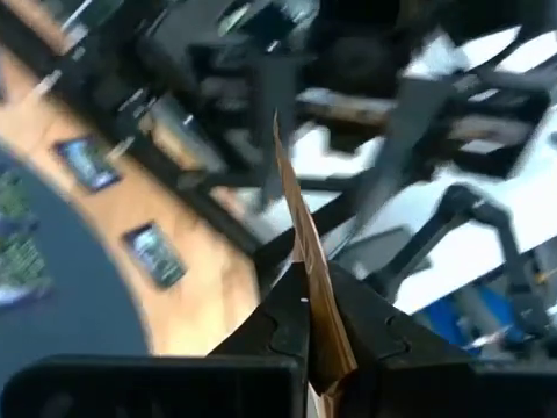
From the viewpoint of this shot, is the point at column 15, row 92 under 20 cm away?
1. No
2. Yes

1.

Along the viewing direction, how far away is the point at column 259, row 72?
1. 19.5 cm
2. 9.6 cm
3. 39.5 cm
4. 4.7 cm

1.

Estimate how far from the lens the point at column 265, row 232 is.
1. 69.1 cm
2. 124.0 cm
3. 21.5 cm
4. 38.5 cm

1.

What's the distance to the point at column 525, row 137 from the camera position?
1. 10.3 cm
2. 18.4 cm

2.

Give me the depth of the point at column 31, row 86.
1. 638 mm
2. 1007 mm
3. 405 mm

3.

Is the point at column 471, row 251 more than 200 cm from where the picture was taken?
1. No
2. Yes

2.

